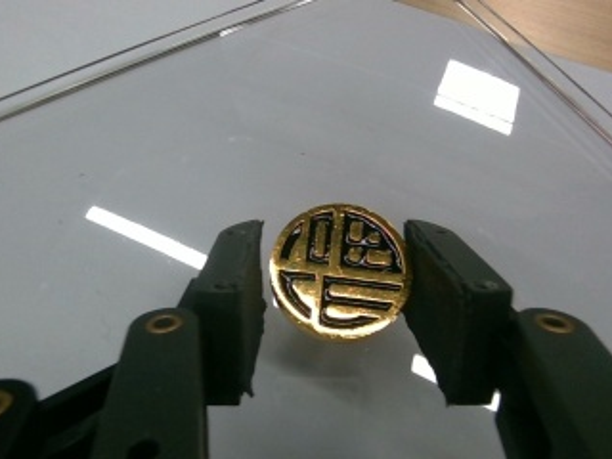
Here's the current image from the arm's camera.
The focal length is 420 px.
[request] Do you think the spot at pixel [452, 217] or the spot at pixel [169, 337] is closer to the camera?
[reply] The spot at pixel [169, 337].
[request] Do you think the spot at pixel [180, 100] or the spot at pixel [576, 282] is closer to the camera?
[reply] The spot at pixel [576, 282].
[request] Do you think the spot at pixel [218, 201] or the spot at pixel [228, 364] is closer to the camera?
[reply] The spot at pixel [228, 364].
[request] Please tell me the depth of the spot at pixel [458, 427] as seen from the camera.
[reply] Approximately 4.4 in.
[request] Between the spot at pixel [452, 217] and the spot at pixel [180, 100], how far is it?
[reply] Approximately 4.3 in.
